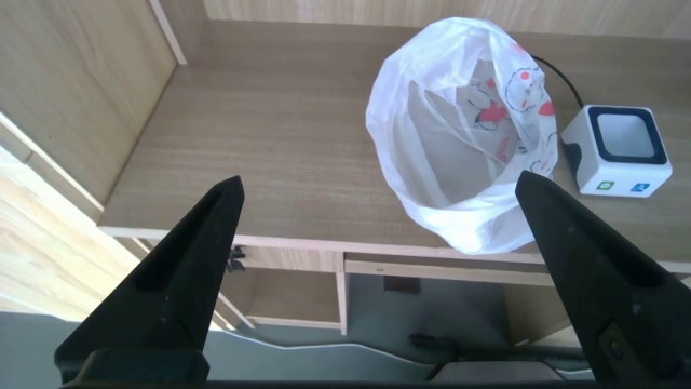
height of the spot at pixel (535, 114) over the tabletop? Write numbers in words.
Sixty-six millimetres

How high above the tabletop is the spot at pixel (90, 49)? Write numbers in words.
One hundred thirty-two millimetres

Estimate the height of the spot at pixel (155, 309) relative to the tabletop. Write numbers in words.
Three hundred twenty millimetres

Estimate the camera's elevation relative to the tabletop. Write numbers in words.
Three hundred ninety-nine millimetres

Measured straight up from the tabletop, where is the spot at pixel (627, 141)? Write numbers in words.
Fifty-seven millimetres

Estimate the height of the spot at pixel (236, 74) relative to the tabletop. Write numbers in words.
Zero millimetres

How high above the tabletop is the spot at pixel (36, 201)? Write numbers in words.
Thirty-five millimetres

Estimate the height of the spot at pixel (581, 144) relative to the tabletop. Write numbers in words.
Thirty-eight millimetres

